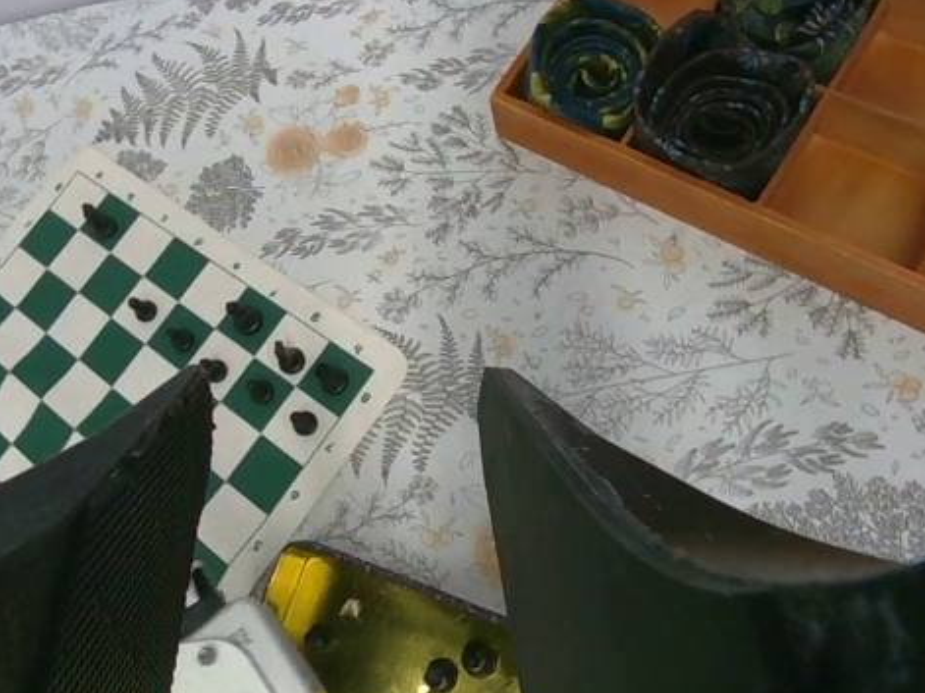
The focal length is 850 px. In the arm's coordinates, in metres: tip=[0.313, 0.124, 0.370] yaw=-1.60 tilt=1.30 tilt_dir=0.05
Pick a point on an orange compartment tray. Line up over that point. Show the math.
Orange compartment tray: pixel (812, 267)
Going straight down, the gripper lands at: (531, 569)
Error right in the image ≈ 0.171 m
Error up in the image ≈ 0.156 m
Image right, in the arm's axes = (cos(yaw), sin(yaw)) = (cos(-1.60), sin(-1.60)) = (-0.029, -1.000)
Image up, in the arm's axes = (-sin(yaw), cos(yaw)) = (1.000, -0.029)
Move = error right × image right + error up × image up = 0.171 × (-0.029, -1.000) + 0.156 × (1.000, -0.029) = (0.151, -0.176) m
Target = tip + move = (0.313, 0.124) + (0.151, -0.176) = (0.464, -0.052) m
Distance to move = √(0.151² + (-0.176)²) = 0.232 m
Already lined up (within 0.02 m)? 0.232 ≥ 0.02, so no
